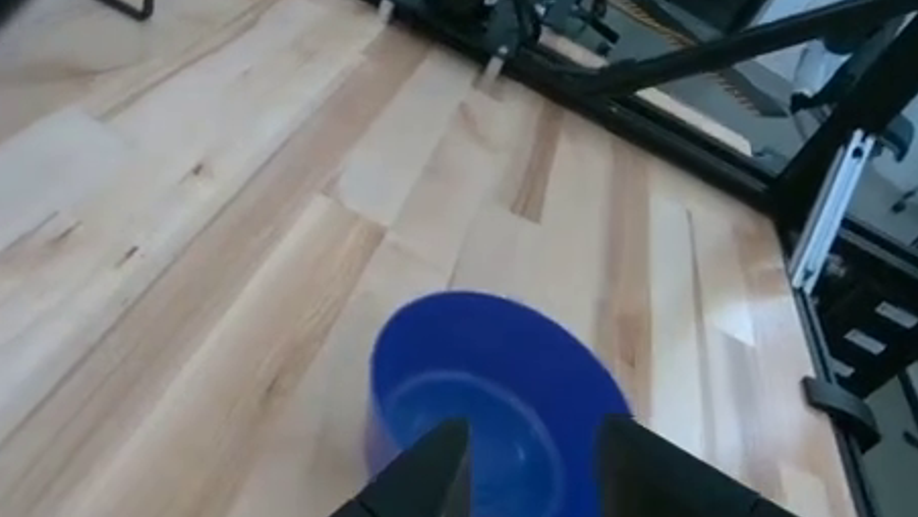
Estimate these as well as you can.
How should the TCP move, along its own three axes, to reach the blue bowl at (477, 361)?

Left 12 millimeters; down 70 millimeters; forward 208 millimeters

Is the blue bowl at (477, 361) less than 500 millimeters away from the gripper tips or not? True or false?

True

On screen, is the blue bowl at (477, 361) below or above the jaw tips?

Above

